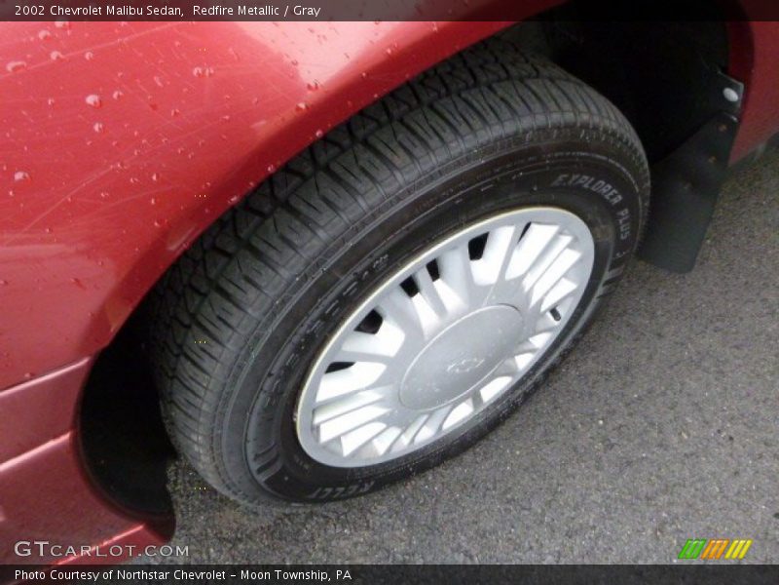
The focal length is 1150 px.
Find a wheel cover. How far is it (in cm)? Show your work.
Position in the image: (444, 335)
Endpoints: (307, 449), (584, 224)
Apparent size = sqrt((584 - 307)^2 + (449 - 224)^2) = 357 px
Actual size ≈ 40.0 cm
Depth = focal length * actual size / apparent size = 1150 * 40.0 / 357 = 128.9 cm
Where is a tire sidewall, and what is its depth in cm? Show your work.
Position in the image: (385, 252)
Endpoints: (221, 462), (618, 140)
Apparent size = sqrt((618 - 221)^2 + (462 - 140)^2) = 511 px
Actual size ≈ 52.6 cm
Depth = focal length * actual size / apparent size = 1150 * 52.6 / 511 = 118.4 cm
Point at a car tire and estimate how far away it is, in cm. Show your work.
Position in the image: (364, 253)
Endpoints: (181, 448), (610, 105)
Apparent size = sqrt((610 - 181)^2 + (448 - 105)^2) = 549 px
Actual size ≈ 55.9 cm
Depth = focal length * actual size / apparent size = 1150 * 55.9 / 549 = 117.1 cm
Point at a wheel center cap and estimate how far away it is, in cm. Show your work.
Position in the image: (461, 357)
Endpoints: (401, 402), (518, 312)
Apparent size = sqrt((518 - 401)^2 + (402 - 312)^2) = 148 px
Actual size ≈ 16.9 cm
Depth = focal length * actual size / apparent size = 1150 * 16.9 / 148 = 131.3 cm
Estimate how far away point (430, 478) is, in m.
1.508
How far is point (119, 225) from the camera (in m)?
0.994
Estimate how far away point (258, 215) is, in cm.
112.6
